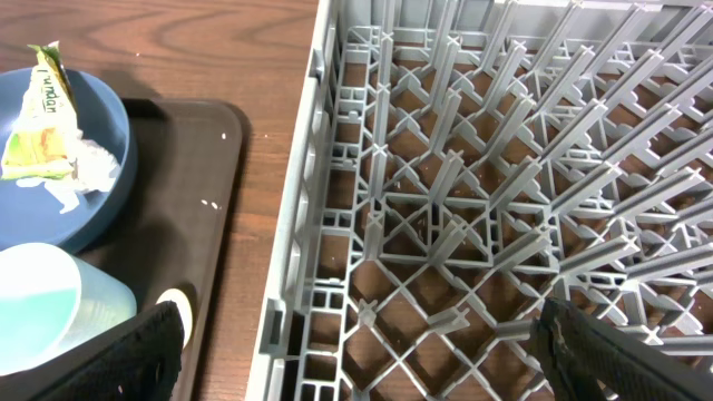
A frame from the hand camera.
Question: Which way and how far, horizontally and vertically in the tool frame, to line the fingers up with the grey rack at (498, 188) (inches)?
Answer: Right by 4.7 in and down by 1.7 in

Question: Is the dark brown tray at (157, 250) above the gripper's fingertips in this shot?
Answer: Yes

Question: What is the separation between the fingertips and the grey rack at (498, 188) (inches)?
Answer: 9.4 in

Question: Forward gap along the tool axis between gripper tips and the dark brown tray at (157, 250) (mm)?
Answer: 196 mm

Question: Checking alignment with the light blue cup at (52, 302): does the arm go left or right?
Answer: Left

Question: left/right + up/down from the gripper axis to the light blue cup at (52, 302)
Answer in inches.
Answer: Left by 8.8 in and down by 4.3 in

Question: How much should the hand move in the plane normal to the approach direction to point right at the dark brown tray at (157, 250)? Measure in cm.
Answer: Left by 17.3 cm and down by 10.1 cm

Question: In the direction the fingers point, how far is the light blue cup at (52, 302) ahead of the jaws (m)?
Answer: 0.137 m

